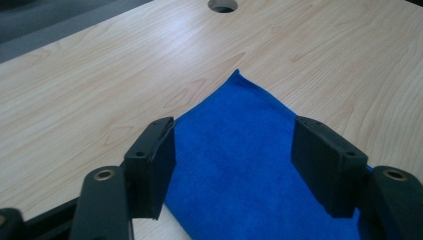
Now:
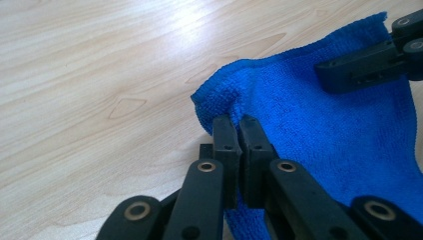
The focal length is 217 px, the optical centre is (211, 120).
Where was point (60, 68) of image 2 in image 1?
[63, 110]
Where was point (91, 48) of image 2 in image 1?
[85, 90]
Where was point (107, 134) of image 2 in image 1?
[105, 157]
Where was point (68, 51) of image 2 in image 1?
[67, 95]
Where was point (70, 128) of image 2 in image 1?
[76, 156]
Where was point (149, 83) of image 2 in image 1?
[134, 112]
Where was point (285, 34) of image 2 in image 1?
[244, 53]
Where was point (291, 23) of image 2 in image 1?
[249, 43]
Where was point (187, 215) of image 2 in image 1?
on the gripper
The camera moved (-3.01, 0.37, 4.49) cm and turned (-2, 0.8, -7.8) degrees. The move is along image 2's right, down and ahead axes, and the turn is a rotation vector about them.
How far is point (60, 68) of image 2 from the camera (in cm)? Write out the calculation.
Same point in image 1: (63, 110)
Lens distortion: small
Corrected for the turn = (63, 110) rotated by (2, -0.8, 7.8) degrees = (61, 82)
Parallax in y = 82 - 68 = 14 px
Pixels from centre = 82 - 120 = -38 px
Depth = (focal length * move down - pixels from centre * move ahead) / parallax = (217 * 0.37 - (-38) * 4.49) / 14 = (80.29 - (-170.62)) / 14 = 250.91 / 14 = 17.9 cm
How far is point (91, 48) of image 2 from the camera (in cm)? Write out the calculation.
Same point in image 1: (85, 90)
Lens distortion: small
Corrected for the turn = (85, 90) rotated by (2, -0.8, 7.8) degrees = (86, 65)
Parallax in y = 65 - 48 = 17 px
Pixels from centre = 65 - 120 = -55 px
Depth = (focal length * move down - pixels from centre * move ahead) / parallax = (217 * 0.37 - (-55) * 4.49) / 17 = (80.29 - (-246.95)) / 17 = 327.24 / 17 = 19.2 cm
